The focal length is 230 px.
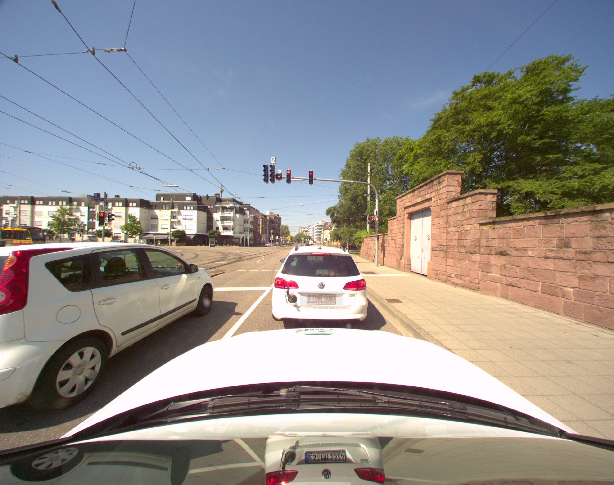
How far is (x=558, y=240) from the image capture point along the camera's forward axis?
171 inches

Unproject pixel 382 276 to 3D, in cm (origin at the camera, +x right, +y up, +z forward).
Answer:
(307, -150, 992)

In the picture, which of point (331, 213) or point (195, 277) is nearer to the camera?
point (195, 277)

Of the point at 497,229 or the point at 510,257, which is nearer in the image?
the point at 510,257

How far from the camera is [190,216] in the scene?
65.2 metres

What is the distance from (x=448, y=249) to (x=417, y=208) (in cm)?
298

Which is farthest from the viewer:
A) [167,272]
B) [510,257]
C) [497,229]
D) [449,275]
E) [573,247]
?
[449,275]

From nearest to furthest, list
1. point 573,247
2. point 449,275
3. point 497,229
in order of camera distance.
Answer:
point 573,247, point 497,229, point 449,275

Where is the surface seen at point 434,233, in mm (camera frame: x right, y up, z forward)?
(4636, 280, 8664)

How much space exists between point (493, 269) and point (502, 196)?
9.43 metres

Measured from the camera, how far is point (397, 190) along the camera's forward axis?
2287 cm

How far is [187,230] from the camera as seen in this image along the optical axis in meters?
65.1

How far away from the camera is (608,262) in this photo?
361 centimetres

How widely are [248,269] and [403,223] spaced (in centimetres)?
860

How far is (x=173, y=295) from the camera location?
370 cm

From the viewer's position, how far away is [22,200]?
6155cm

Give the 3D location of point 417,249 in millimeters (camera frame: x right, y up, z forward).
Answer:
(4959, -404, 10696)

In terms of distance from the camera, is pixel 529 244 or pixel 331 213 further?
pixel 331 213

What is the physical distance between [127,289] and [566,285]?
708 centimetres

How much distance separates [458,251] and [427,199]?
2878 millimetres

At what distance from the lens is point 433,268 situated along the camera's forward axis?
8.70 meters

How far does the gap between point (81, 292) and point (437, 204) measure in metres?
9.53

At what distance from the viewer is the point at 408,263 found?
1134 cm
